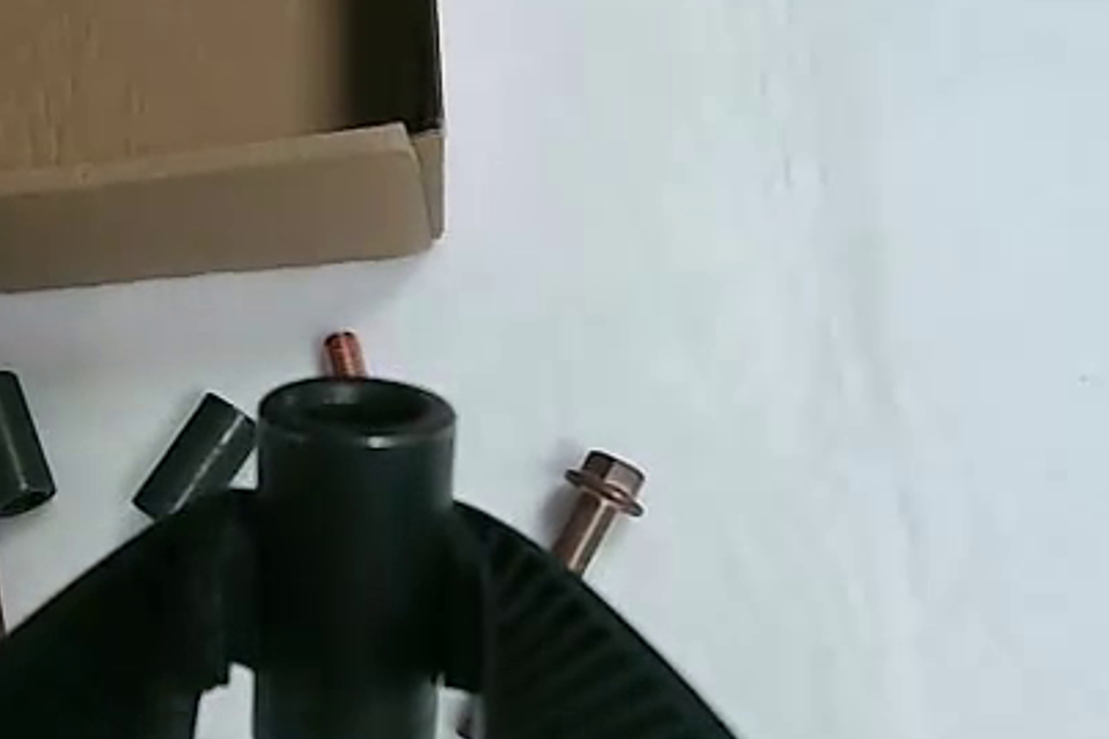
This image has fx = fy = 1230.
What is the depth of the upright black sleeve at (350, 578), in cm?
13.4
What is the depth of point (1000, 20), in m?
0.320
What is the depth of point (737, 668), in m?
0.284
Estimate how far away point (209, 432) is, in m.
0.300
